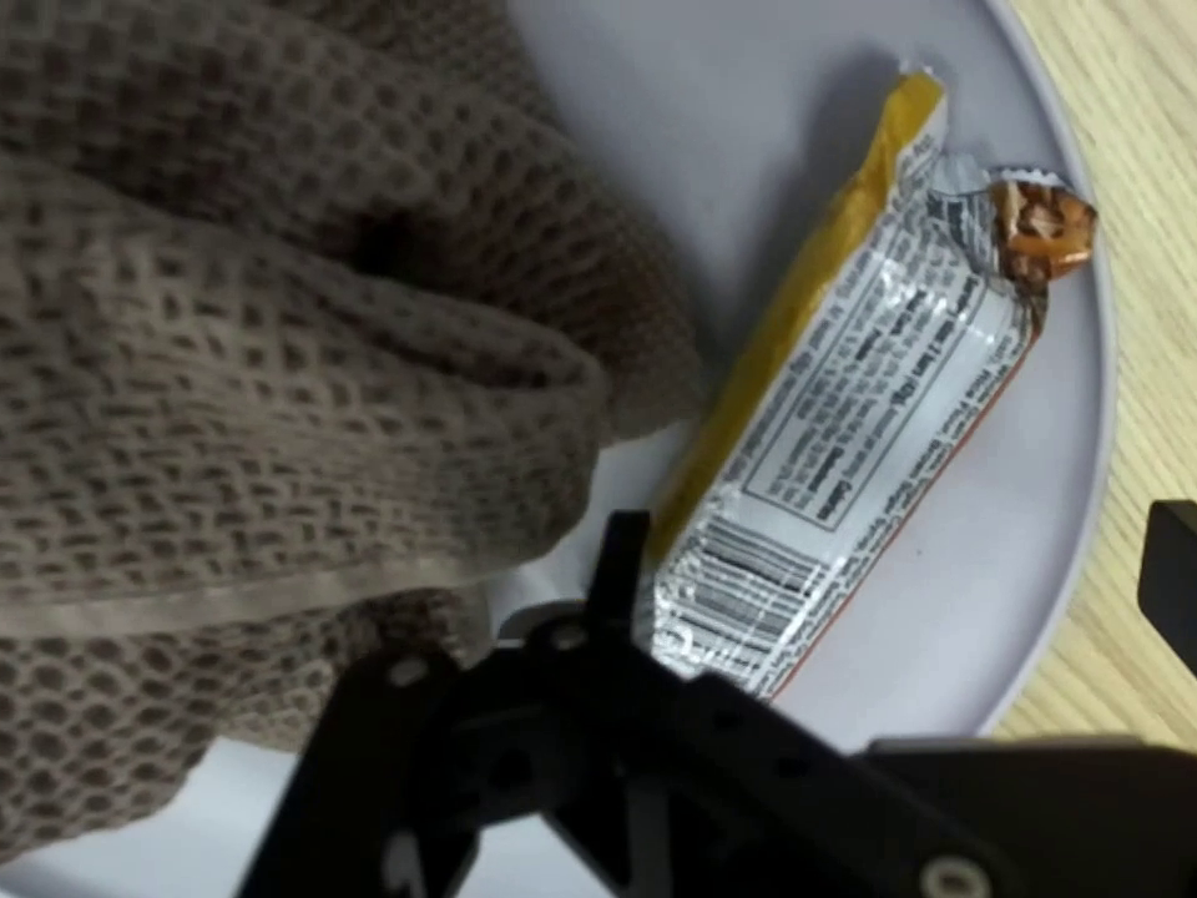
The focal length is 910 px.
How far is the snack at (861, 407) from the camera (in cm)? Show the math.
Real span ~ 4.0 cm
Edge pixels: (751, 343), (948, 457)
Span in the image = sqrt((948 - 751)**2 + (457 - 343)**2) = 228 px
Distance = focal length * real span / span in the image = 910 * 4.0 / 228 = 16.0 cm
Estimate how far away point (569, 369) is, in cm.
12.1
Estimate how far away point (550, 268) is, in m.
0.14
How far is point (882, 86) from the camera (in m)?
0.15
